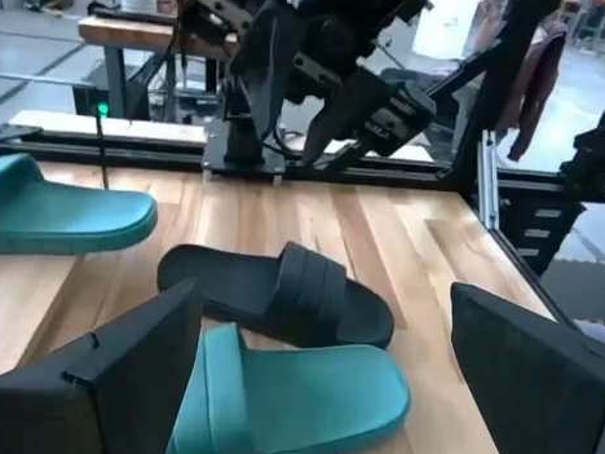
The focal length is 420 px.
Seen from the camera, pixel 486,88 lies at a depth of 614 mm.
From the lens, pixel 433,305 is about 476 mm away.
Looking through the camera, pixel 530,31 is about 564 mm away.
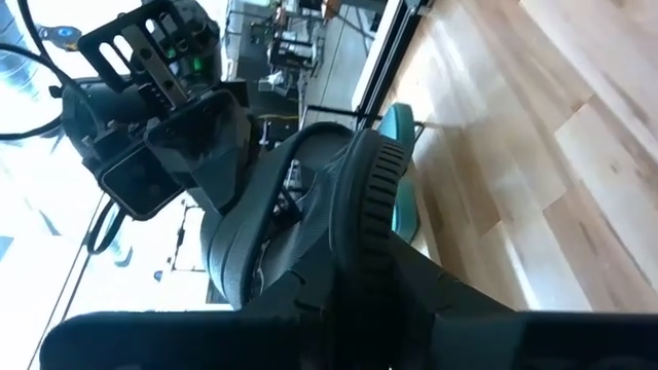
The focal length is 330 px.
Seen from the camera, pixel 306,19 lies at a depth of 5941 mm.
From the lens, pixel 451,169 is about 421 mm away.
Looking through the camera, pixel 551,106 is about 284 mm away.
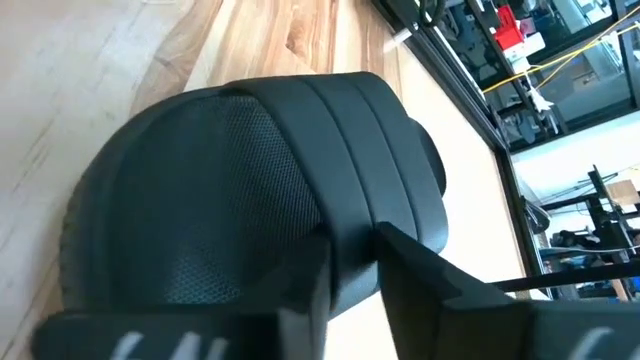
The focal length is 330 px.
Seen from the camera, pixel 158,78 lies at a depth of 132 mm.
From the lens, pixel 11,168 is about 88 mm away.
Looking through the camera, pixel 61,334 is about 34 mm away.
